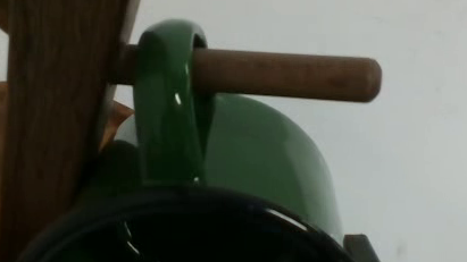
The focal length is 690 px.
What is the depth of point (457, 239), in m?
0.35
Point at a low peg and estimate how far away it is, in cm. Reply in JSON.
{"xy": [283, 75], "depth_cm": 14.3}
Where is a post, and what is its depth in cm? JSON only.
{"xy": [68, 73], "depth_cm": 13.4}
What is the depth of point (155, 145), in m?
0.14
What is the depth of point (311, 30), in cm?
38.1
